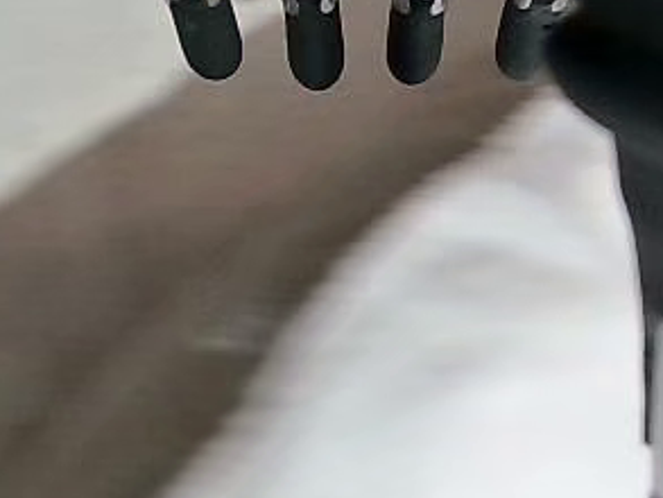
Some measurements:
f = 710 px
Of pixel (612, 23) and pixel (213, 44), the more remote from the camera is pixel (213, 44).
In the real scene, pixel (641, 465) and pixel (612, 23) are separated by 26 centimeters, point to point.
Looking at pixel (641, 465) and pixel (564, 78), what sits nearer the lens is pixel (564, 78).
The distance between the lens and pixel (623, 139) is 7 centimeters.
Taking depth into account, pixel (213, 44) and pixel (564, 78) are 11 centimeters apart.
